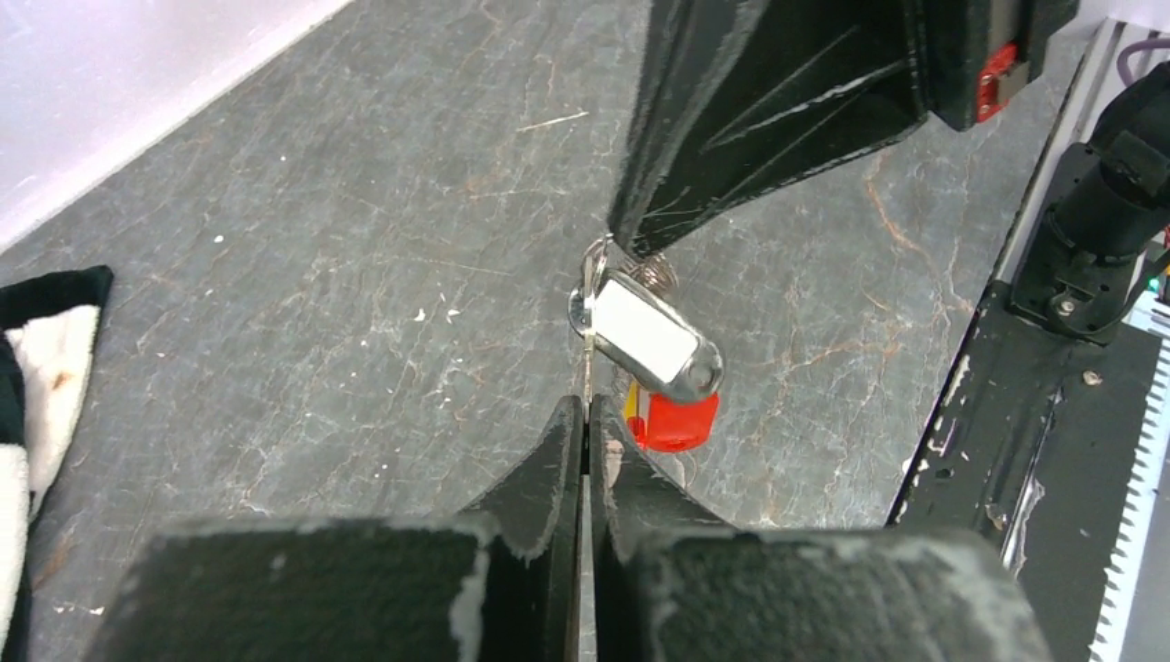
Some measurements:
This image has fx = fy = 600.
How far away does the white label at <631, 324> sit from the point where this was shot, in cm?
16.2 cm, roughly.

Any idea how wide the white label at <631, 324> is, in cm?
Best guess: 1.4 cm.

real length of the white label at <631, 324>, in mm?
I'd put the white label at <631, 324> at 29 mm.

